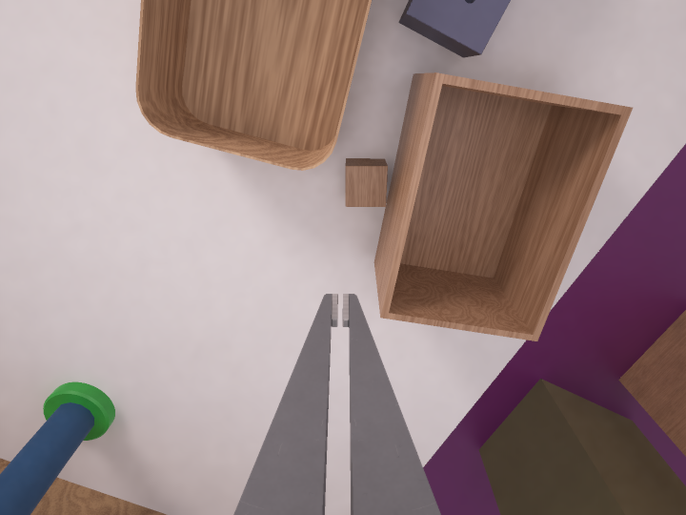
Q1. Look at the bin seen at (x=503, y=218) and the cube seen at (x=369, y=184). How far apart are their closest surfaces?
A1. 0.5 cm.

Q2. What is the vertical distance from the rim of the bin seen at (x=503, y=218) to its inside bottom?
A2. 12.0 cm.

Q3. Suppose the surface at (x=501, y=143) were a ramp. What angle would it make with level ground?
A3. 0 deg.

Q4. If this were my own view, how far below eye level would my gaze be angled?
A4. 67 deg.

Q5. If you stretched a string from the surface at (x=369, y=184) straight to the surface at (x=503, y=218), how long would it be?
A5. 16.3 cm.

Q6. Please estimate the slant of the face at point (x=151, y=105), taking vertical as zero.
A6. 0 deg.

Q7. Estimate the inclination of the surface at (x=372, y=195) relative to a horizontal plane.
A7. 0 deg.

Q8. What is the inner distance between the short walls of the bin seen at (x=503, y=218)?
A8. 19.5 cm.

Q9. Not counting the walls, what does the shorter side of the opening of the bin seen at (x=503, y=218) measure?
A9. 13.6 cm.

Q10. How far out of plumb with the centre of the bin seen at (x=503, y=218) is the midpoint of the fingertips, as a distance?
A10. 12.6 cm.

